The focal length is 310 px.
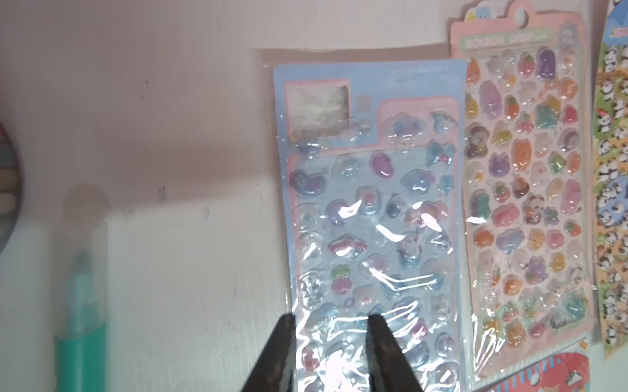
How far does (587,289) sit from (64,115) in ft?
0.968

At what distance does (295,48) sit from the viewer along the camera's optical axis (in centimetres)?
12.7

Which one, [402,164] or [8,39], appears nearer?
[8,39]

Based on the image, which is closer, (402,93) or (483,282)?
(402,93)

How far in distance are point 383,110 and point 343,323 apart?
0.329 ft

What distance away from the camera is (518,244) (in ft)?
0.573

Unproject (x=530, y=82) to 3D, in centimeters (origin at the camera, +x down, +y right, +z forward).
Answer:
(-5.9, 12.0, 15.9)

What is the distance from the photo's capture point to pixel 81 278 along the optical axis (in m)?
0.120

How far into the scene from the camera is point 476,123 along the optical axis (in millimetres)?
155

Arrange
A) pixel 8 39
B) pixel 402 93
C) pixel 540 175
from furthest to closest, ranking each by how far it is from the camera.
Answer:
1. pixel 540 175
2. pixel 402 93
3. pixel 8 39

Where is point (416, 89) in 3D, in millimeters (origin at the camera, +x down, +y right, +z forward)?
(-49, 50, 143)

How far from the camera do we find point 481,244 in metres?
0.170

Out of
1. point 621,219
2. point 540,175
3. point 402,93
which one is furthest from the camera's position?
point 621,219

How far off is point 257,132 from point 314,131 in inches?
0.99

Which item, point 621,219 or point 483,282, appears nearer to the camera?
point 483,282

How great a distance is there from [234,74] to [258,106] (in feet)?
0.050

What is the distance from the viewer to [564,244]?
187mm

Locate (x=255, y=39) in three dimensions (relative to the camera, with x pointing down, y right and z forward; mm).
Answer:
(-61, -24, 122)

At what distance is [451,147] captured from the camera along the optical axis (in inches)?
6.07

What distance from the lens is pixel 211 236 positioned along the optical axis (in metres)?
0.135

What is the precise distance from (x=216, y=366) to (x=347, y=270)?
0.232 ft

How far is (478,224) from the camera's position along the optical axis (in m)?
0.167

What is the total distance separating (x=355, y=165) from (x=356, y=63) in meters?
0.044
